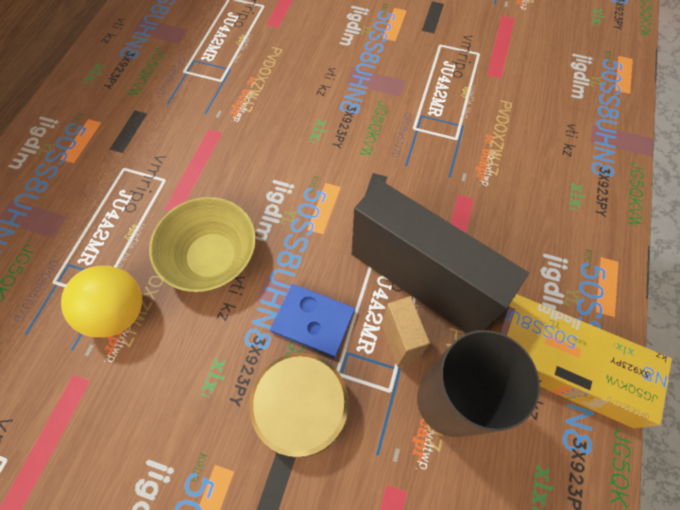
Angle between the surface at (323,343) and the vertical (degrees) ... 90 degrees
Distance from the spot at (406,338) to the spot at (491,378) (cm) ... 8.6 cm
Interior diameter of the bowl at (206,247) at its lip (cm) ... 10.0 cm
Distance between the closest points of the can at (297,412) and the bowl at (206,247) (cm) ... 8.8 cm
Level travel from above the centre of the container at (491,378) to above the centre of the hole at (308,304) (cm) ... 16.1 cm
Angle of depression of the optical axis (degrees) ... 65 degrees
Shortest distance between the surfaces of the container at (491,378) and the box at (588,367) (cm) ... 1.6 cm
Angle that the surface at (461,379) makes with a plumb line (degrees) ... 90 degrees
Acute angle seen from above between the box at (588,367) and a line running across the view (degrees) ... 25 degrees
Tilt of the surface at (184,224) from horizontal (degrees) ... 50 degrees
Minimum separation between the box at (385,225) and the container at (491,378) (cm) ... 3.0 cm
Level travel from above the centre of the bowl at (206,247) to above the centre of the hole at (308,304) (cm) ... 11.9 cm
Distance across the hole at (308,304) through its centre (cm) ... 1.7 cm
